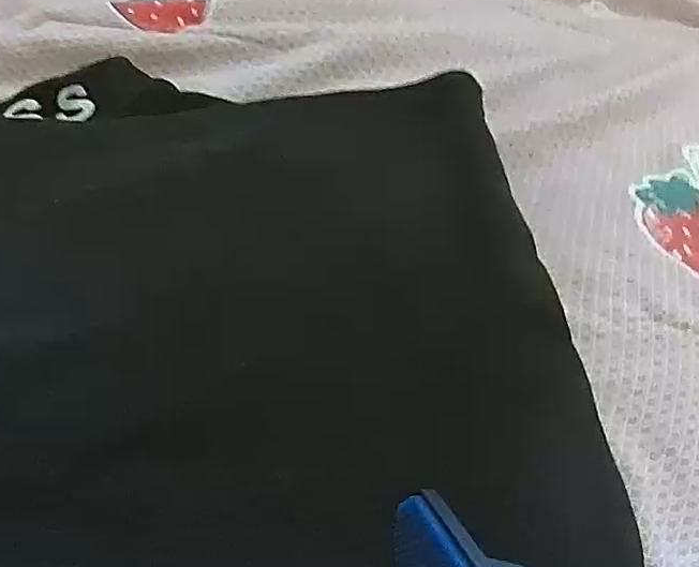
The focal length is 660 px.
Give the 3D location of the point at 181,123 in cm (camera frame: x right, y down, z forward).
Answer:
(-6.3, -6.3, 24.5)

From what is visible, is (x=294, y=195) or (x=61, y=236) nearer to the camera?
(x=61, y=236)

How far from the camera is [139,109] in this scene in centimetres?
25.8

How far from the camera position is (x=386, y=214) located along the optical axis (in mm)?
215

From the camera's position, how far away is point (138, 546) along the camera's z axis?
0.134m

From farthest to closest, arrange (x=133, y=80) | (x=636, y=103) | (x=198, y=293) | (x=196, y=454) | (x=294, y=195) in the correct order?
(x=636, y=103) > (x=133, y=80) > (x=294, y=195) > (x=198, y=293) > (x=196, y=454)

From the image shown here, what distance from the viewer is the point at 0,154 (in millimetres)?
221

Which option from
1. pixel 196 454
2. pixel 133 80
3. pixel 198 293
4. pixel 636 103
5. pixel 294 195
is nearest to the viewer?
pixel 196 454

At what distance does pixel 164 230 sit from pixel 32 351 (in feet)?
0.187

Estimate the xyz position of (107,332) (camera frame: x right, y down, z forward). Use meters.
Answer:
(-0.065, 0.013, 0.168)

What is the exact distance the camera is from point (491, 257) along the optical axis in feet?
0.666

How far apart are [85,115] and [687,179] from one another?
0.268 meters

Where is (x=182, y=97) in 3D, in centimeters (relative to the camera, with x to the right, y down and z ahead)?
(-6.7, -8.0, 26.5)

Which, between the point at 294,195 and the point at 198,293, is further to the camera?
the point at 294,195

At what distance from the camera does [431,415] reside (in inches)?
6.54

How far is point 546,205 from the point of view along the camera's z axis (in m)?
0.251

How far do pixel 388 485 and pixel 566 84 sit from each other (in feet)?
0.792

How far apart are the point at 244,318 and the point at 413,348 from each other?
47 mm

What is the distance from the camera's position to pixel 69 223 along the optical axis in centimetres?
19.6

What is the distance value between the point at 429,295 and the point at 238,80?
0.500 feet

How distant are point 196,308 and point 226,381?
0.026 m

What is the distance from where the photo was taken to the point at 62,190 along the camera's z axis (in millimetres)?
209
